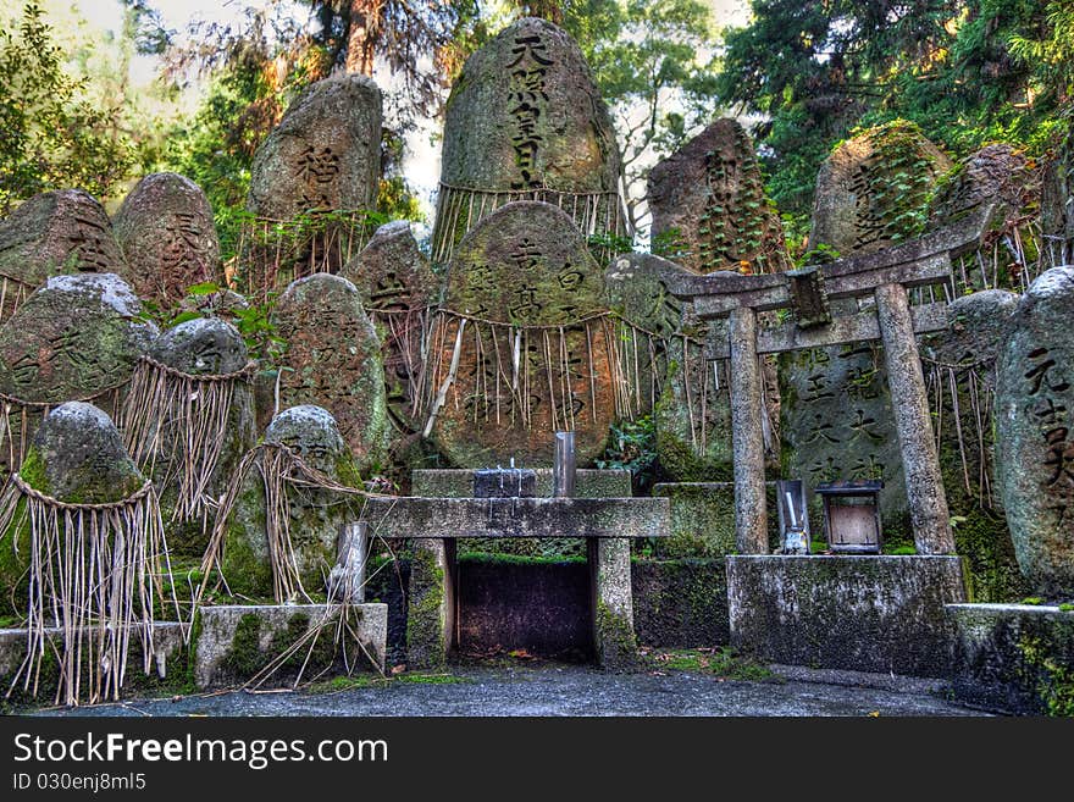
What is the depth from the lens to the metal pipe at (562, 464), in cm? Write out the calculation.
Edges: (564, 431), (564, 497)
Physical span across the line of sight ≈ 39.5 cm
Span in the image = 497 - 431 = 66 px
Focal length ≈ 750 px
Depth = focal length × physical span / span in the image = 750 × 39.5 / 66 = 448.9 cm
